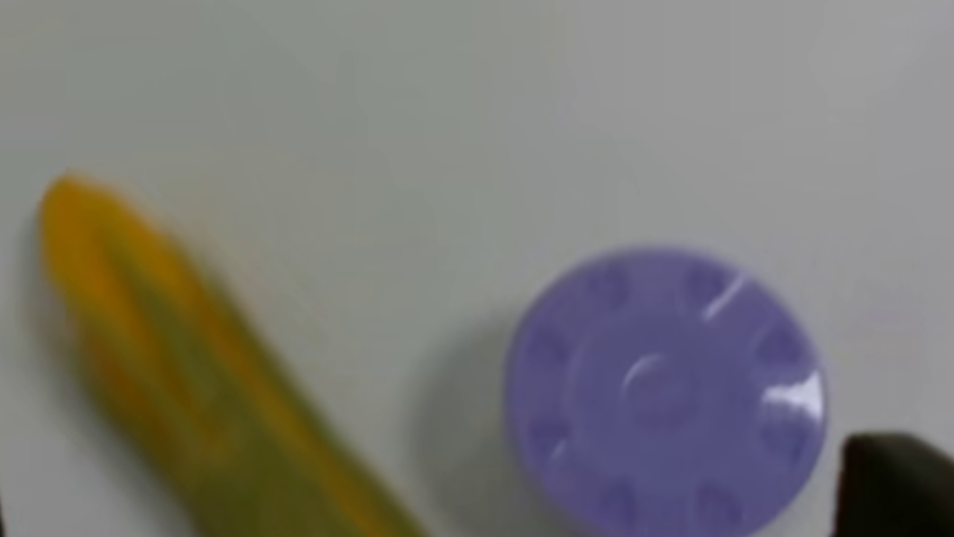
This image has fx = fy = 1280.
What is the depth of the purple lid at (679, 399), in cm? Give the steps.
True size ≈ 6.8 cm
Edges: (506, 399), (823, 399)
Size in pixels = 823 − 506 = 317 px
Distance = focal length × true size ÷ size in pixels = 1280 × 6.8 ÷ 317 = 27.5 cm
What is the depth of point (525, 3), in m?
0.391
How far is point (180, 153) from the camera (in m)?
0.399
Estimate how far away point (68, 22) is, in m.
0.422
